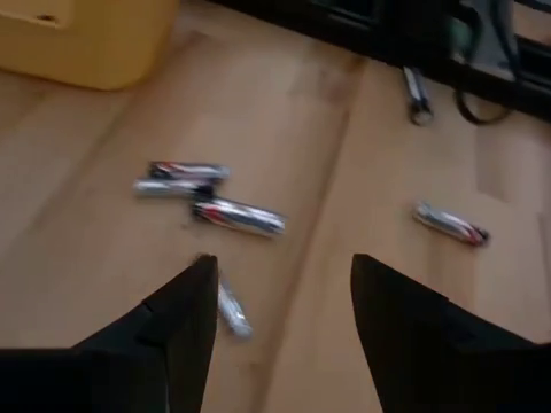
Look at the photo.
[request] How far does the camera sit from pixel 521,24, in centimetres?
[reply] 39
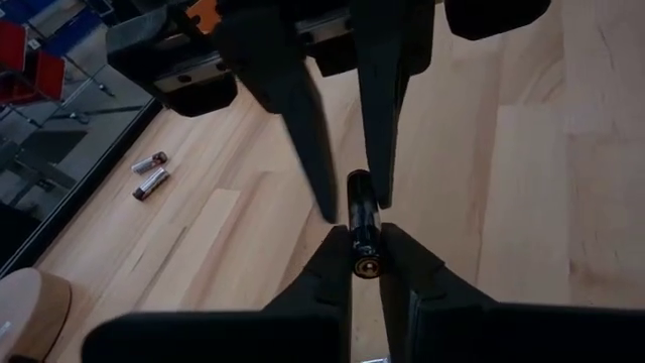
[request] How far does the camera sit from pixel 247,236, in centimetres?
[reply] 30
